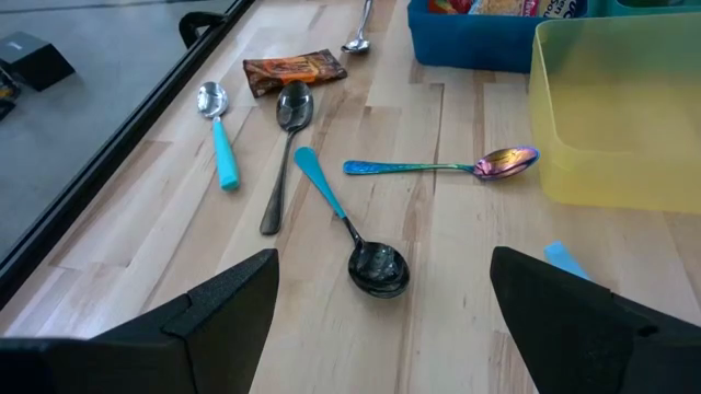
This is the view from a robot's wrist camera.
Query: I'm the arm. In my wrist camera, how far is the yellow bin at x=613, y=122 above or below where I'm pointing in cm? Round it. Say it as you would aloud.
Result: Up: one centimetre
Query: What left-right shift would put the TCP in line with the yellow bin at x=613, y=122 in cm? Round it. Say it as you would aloud.
Result: Right: twenty-four centimetres
Query: To grab the spoons at x=287, y=154, do I steer left or right?
Result: Left
Query: tcp to the yellow bin at x=613, y=122 along the approach axis, how far
(in cm) Round it. Say it as you would aloud.
Result: Twenty-five centimetres
